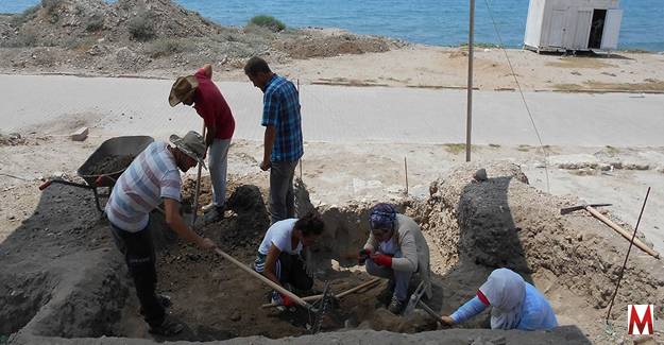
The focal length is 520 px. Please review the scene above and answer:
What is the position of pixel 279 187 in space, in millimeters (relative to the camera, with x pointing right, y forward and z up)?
(-562, 5621, -161)

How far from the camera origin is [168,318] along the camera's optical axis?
4.68 m

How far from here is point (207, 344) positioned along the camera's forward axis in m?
3.61

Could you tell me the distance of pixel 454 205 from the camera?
632 centimetres

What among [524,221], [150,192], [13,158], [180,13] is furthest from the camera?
[180,13]

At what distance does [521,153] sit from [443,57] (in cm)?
1016

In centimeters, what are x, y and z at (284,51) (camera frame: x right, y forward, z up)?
(-175, 1909, 444)

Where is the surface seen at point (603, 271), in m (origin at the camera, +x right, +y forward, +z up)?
(2.54, 4.86, -0.92)

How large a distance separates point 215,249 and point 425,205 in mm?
3664

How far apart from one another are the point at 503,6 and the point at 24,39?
5629 centimetres

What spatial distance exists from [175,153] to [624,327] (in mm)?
3697

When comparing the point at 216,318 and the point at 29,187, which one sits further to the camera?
the point at 29,187

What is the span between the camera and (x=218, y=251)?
4.18 meters

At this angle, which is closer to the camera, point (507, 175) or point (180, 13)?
point (507, 175)

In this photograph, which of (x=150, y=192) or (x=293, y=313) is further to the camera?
(x=293, y=313)

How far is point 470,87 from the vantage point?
7.54 meters

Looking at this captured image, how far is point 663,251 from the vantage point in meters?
6.53

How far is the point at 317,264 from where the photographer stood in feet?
21.2

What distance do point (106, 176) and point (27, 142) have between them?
5.25m

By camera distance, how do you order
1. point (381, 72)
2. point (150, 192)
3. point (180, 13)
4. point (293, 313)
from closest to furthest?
1. point (150, 192)
2. point (293, 313)
3. point (381, 72)
4. point (180, 13)

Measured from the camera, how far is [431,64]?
18.2 metres

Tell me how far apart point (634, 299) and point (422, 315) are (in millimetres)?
1883

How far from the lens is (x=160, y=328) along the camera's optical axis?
4.48 m
